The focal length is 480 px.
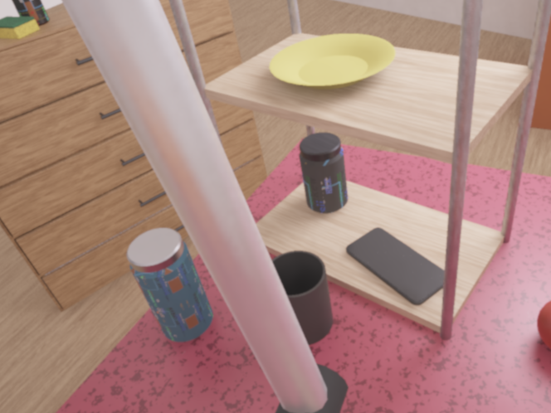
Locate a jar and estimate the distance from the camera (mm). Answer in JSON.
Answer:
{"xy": [324, 172], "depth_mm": 738}

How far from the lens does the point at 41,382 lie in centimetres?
143.8

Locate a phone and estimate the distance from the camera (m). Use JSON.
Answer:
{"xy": [397, 265], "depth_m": 0.669}

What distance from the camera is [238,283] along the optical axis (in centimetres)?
33.2

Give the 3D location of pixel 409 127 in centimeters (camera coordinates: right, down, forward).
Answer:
(13.4, -8.0, 47.7)

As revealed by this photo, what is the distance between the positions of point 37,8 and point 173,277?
3.506 feet

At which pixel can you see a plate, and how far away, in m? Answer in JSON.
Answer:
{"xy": [332, 60], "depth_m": 0.625}

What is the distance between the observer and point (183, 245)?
0.61m

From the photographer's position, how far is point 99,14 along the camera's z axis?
0.23m

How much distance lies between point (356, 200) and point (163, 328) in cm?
36.8

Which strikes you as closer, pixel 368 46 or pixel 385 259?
pixel 368 46

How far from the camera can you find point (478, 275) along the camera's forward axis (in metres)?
0.64

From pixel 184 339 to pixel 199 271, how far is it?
0.440 ft

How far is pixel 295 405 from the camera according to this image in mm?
413

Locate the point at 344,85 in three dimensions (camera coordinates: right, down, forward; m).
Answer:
(0.081, -0.142, 0.562)

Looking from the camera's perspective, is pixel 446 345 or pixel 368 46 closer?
pixel 446 345

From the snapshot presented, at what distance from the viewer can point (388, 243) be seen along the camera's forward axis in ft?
2.32

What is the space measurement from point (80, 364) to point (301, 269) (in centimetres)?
108.7

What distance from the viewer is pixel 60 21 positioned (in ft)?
4.40

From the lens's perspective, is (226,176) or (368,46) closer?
(226,176)
